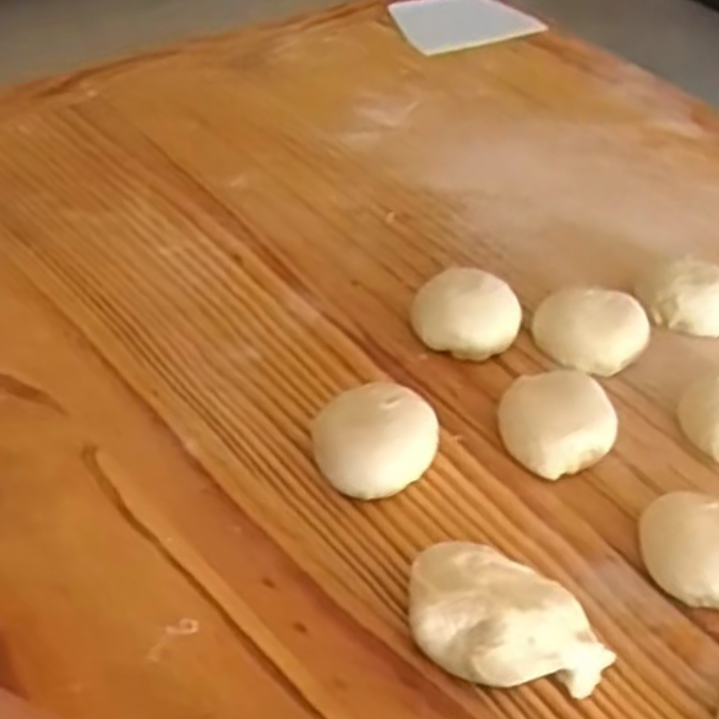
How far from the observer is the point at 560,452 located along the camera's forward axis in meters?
0.51

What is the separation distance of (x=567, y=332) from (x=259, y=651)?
0.27m

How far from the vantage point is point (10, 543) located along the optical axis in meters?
0.49

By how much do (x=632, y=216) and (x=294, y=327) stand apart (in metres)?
0.29

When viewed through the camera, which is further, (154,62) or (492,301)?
(154,62)

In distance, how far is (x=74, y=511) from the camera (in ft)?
1.64

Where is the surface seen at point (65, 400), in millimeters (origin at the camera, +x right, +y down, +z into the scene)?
(-165, 24, 554)

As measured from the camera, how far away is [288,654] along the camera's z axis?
1.435 ft

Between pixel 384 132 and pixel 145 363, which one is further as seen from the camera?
pixel 384 132

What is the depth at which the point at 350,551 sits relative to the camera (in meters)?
0.48

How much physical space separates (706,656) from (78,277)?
0.46 metres

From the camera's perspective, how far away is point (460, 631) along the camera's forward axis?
424mm

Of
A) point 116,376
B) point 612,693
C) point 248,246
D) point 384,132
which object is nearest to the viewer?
point 612,693

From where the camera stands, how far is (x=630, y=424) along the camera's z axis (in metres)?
0.55

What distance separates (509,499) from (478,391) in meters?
0.09

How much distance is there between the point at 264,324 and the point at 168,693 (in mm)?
250

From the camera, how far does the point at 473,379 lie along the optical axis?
22.97 inches

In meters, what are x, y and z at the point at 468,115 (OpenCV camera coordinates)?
(0.094, -0.209, 0.810)

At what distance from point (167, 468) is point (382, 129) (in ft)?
1.28

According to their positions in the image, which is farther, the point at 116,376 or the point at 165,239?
the point at 165,239

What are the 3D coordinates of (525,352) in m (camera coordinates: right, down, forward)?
(0.107, -0.005, 0.593)

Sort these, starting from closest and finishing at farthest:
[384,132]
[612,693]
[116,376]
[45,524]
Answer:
[612,693] → [45,524] → [116,376] → [384,132]

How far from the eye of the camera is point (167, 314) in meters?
0.61
